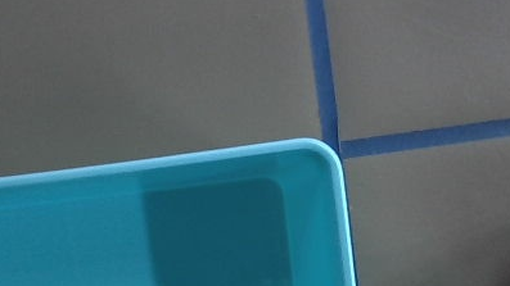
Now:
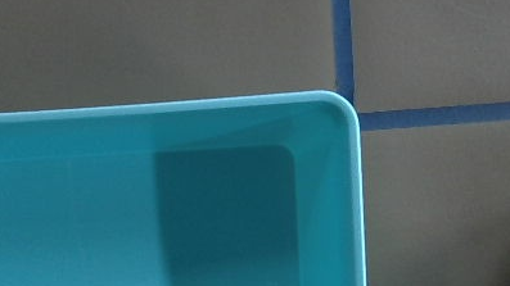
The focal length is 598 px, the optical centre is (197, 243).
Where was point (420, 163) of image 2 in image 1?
[408, 186]
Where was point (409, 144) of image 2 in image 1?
[396, 168]
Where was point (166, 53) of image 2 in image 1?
[149, 92]
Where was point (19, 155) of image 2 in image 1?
[10, 204]
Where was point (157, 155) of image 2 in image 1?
[146, 195]
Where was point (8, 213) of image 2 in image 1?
[2, 261]
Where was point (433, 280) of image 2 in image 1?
out of view
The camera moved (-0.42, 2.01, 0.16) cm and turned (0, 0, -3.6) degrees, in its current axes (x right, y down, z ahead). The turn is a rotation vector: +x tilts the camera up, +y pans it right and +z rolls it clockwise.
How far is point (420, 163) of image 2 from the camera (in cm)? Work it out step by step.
Same point in image 1: (408, 186)
Lens distortion: small
Corrected for the turn = (408, 186) rotated by (0, 0, 3.6) degrees = (411, 199)
Parallax in y = 199 − 163 = 36 px
Pixels from centre = 199 − 243 = -44 px
Depth = (focal length × move down − pixels from centre × move ahead) ÷ parallax = (598 × 2.01 − (-44) × 0.16) ÷ 36 = (1201.98 − (-7.04)) ÷ 36 = 1209.02 ÷ 36 = 33.6 cm
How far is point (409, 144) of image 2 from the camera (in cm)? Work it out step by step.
Same point in image 1: (396, 168)
Lens distortion: small
Corrected for the turn = (396, 168) rotated by (0, 0, 3.6) degrees = (400, 181)
Parallax in y = 181 − 144 = 37 px
Pixels from centre = 181 − 243 = -62 px
Depth = (focal length × move down − pixels from centre × move ahead) ÷ parallax = (598 × 2.01 − (-62) × 0.16) ÷ 37 = (1201.98 − (-9.92)) ÷ 37 = 1211.9 ÷ 37 = 32.8 cm
